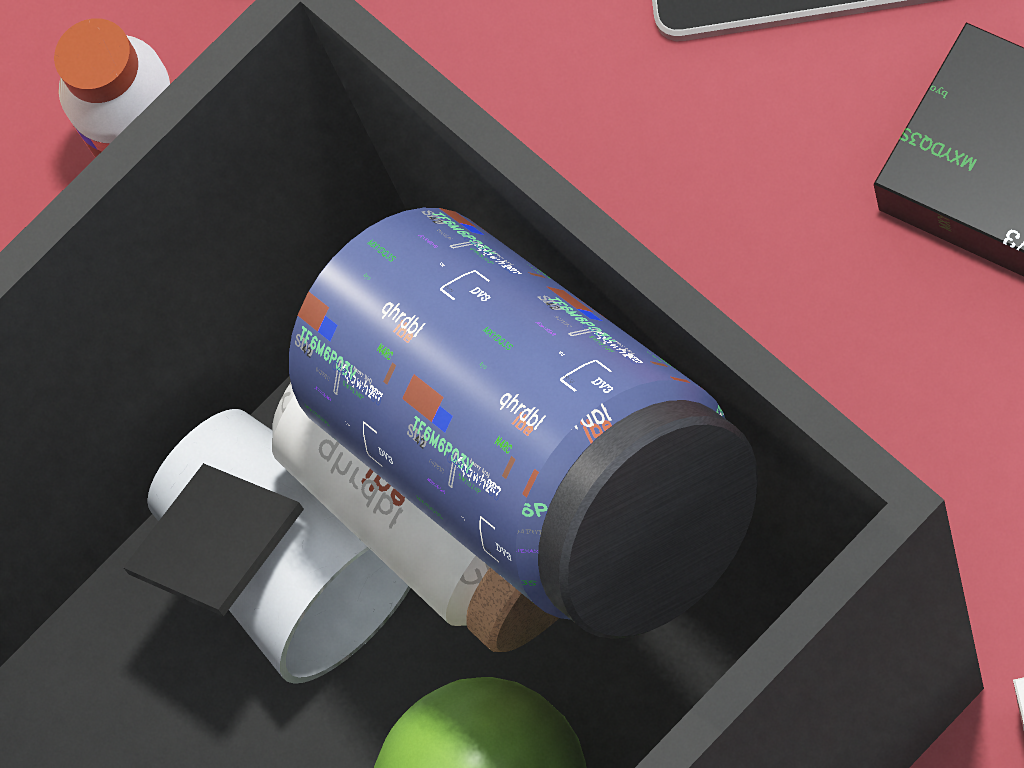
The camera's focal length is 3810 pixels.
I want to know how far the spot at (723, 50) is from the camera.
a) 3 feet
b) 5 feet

b

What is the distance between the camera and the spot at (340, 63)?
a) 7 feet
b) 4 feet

b

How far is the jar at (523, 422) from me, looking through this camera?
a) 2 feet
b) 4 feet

b

